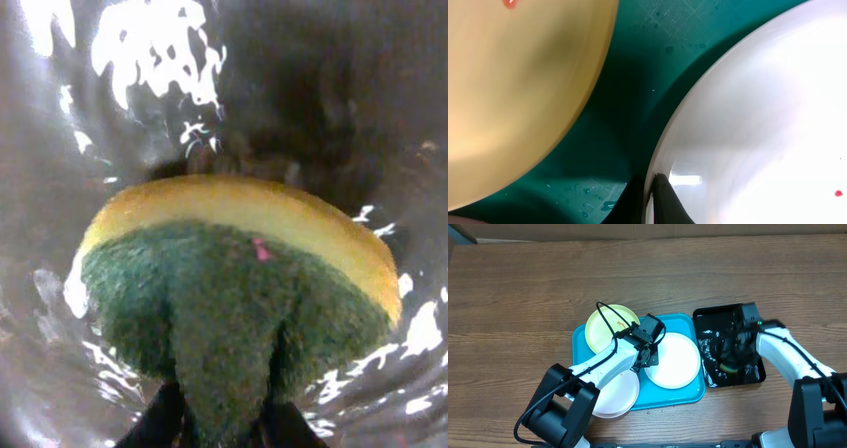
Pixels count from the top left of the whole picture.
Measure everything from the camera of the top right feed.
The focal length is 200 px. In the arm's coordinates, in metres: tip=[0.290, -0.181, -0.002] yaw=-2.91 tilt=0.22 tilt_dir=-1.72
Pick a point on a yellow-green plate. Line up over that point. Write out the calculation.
Yellow-green plate: pixel (523, 93)
Where the gripper would land: (645, 177)
Offset right in the picture ≈ -0.052 m
Offset up in the picture ≈ 0.043 m
Picture right, in the arm's axes = (cos(yaw), sin(yaw)) = (cos(-2.91), sin(-2.91)) = (-0.973, -0.230)
Picture up, in the arm's axes = (-sin(yaw), cos(yaw)) = (0.230, -0.973)
Move = offset right × picture right + offset up × picture up = -0.052 × (-0.973, -0.230) + 0.043 × (0.230, -0.973) = (0.060, -0.030) m
New position = tip + move = (0.290, -0.181) + (0.060, -0.030) = (0.350, -0.211) m
Distance to move = √(0.060² + (-0.030)²) = 0.067 m
Lined up already (within 0.02 m)? 0.067 ≥ 0.02, so no
